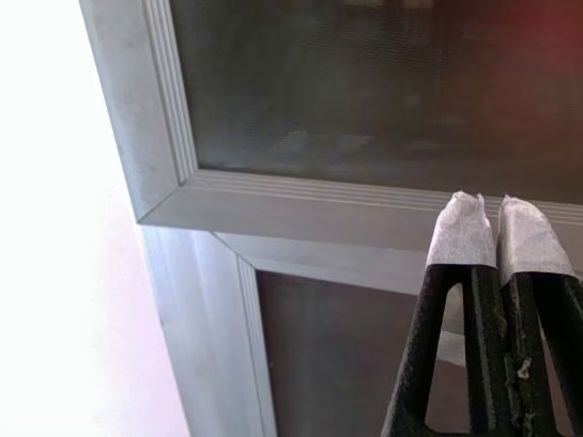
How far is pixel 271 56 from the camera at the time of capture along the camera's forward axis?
0.379m

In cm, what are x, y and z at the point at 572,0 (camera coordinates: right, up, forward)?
(12.8, 10.1, 30.0)

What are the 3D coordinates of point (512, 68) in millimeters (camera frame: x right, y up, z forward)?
(110, 75, 330)

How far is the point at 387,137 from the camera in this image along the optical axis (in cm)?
38.3

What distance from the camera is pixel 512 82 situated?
334 mm

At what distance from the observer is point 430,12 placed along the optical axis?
330mm

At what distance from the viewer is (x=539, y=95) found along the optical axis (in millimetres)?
332

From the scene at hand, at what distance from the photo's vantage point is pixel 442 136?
369mm

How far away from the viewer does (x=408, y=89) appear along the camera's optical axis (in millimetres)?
358

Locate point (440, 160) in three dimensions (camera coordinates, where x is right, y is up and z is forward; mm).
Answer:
(83, 32, 377)

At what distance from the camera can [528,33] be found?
31.7cm

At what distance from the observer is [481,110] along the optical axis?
1.147 feet
